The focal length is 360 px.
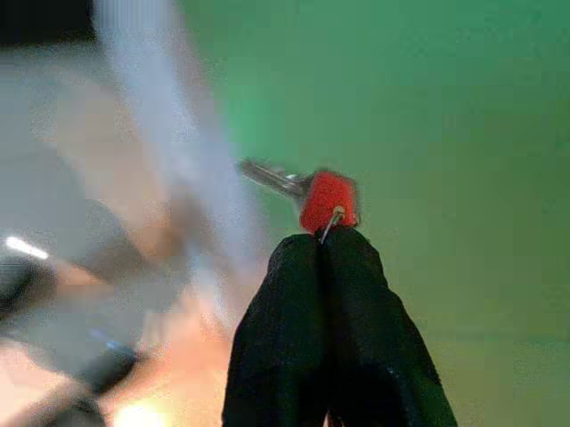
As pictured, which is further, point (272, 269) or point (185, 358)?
point (185, 358)

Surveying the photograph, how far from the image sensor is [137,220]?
83.8cm

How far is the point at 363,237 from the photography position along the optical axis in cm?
8.9

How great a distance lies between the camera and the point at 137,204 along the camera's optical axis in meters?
0.834

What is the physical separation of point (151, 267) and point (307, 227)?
2.736 feet

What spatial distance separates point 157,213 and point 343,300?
83.1 centimetres

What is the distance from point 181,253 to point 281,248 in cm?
81.6

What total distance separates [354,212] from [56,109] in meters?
0.950

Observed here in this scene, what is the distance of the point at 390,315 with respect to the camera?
2.50 inches

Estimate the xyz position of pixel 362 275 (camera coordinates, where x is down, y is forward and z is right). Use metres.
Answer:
(0.013, 0.071, 0.015)

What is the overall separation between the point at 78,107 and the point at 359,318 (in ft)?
3.134

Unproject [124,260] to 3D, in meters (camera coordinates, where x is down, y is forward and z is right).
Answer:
(0.115, 0.846, -0.379)

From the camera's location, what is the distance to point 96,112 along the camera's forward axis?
835mm

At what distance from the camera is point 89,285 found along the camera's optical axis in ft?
2.751

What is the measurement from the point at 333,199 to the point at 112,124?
34.06 inches

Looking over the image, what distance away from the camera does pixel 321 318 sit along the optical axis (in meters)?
0.066

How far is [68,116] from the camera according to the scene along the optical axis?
83.7 centimetres

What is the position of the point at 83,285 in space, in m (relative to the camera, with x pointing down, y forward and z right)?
(0.172, 0.836, -0.472)

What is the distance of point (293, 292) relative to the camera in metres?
0.068
